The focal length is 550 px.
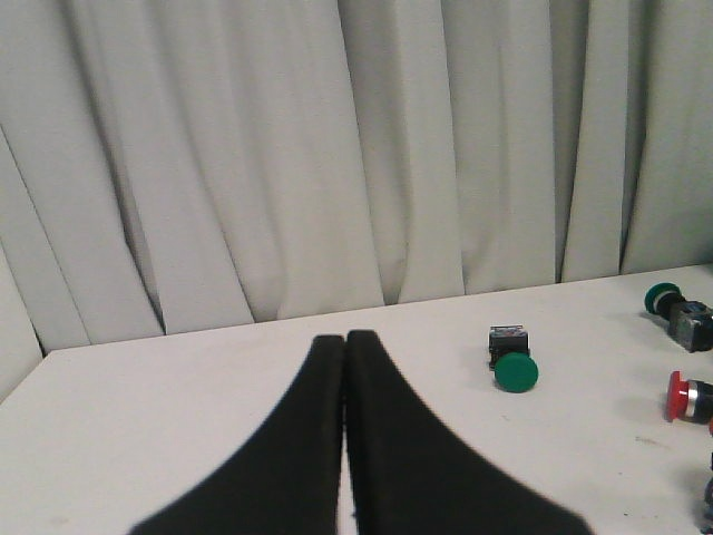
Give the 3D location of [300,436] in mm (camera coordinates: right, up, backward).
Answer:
(-8, -26, -74)

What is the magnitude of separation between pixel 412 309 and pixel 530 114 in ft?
0.883

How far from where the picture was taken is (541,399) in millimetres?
484

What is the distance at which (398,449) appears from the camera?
70 mm

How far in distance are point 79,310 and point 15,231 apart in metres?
0.114

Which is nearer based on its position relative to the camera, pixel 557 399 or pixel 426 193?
pixel 557 399

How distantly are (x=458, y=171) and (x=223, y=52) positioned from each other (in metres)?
0.291

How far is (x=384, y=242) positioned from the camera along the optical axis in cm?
67.9

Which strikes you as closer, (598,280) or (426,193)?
(426,193)

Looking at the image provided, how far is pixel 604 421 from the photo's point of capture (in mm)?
450

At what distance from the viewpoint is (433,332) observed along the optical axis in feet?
2.048

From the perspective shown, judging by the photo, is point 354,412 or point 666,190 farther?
point 666,190

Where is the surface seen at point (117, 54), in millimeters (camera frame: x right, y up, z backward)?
(-241, 193, -559)

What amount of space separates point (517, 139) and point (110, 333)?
0.538m

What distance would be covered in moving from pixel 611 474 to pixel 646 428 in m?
0.065

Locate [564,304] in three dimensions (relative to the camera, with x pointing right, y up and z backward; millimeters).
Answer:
(249, -71, -662)

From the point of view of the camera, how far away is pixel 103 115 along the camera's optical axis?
0.596 metres

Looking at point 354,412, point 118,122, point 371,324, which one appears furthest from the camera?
point 371,324

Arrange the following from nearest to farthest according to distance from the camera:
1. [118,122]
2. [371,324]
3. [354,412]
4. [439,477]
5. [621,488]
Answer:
[439,477] → [354,412] → [621,488] → [118,122] → [371,324]

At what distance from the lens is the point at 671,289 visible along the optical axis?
0.570 m

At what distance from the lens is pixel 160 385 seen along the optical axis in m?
0.579

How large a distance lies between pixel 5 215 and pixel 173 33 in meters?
0.274

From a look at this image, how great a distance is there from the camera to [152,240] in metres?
0.635
